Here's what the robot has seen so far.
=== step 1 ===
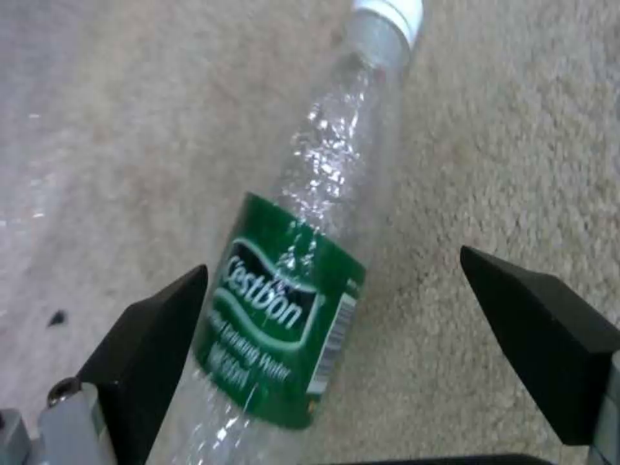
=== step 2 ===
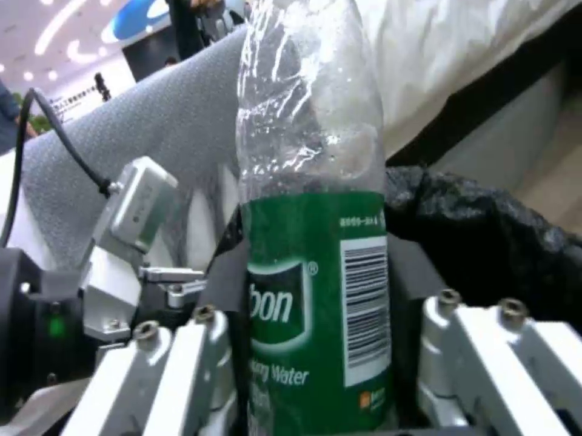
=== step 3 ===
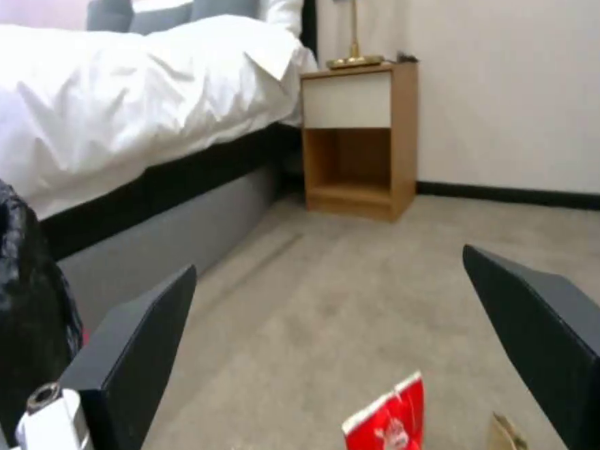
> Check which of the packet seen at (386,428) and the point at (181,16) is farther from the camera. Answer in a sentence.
Measured from the camera, the farther of the packet seen at (386,428) and the point at (181,16) is the point at (181,16).
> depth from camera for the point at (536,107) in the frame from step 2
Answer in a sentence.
Relative to the camera, the point at (536,107) in the frame from step 2 sits at a depth of 83.3 cm.
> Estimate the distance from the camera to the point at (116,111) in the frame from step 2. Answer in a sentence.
The estimated depth of the point at (116,111) in the frame from step 2 from the camera is 43.7 cm.
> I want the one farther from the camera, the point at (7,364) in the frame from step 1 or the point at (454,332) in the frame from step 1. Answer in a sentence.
Of the point at (7,364) in the frame from step 1 and the point at (454,332) in the frame from step 1, the one sitting further away is the point at (7,364) in the frame from step 1.
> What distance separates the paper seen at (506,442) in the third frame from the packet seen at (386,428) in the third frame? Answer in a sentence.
distance from the paper seen at (506,442) in the third frame to the packet seen at (386,428) in the third frame is roughly 16.0 cm
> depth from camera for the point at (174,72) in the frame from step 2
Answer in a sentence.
Measured from the camera, the point at (174,72) in the frame from step 2 is 46.6 cm away.
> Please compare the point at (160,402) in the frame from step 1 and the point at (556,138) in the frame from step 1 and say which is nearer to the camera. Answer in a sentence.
Between the point at (160,402) in the frame from step 1 and the point at (556,138) in the frame from step 1, the one that comes first in depth is the point at (160,402) in the frame from step 1.
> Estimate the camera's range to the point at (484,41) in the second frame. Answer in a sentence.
The range from the camera to the point at (484,41) in the second frame is 61.1 cm.
